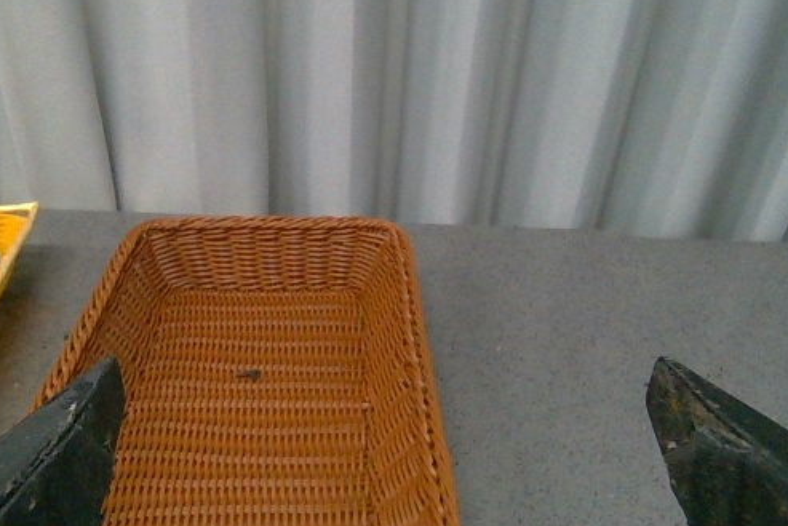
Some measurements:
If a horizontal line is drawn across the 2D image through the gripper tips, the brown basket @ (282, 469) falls below it.
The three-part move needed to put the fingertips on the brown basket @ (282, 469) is 3 cm to the left, 26 cm down and 20 cm forward.
